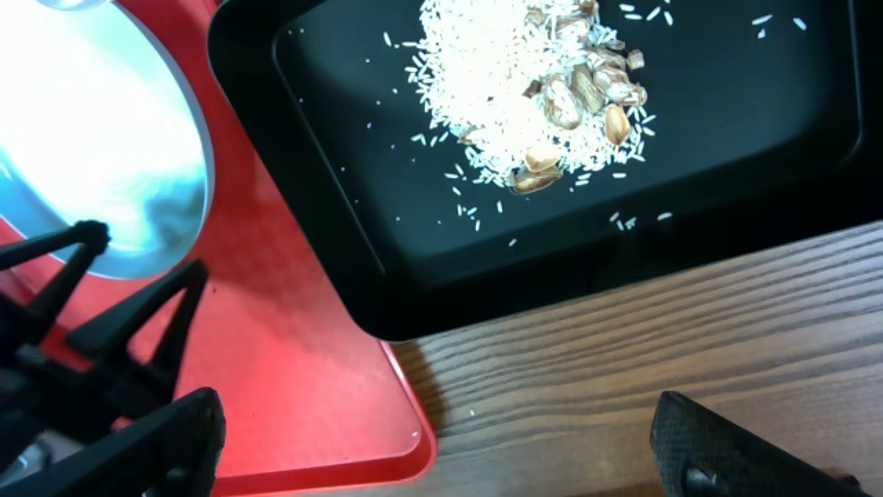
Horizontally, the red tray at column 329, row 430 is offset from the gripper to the left.
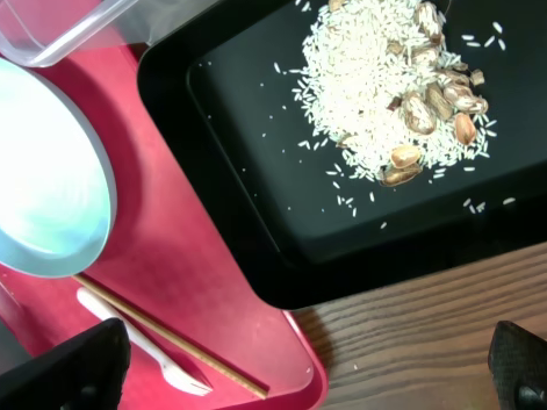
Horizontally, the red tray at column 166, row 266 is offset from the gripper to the left.
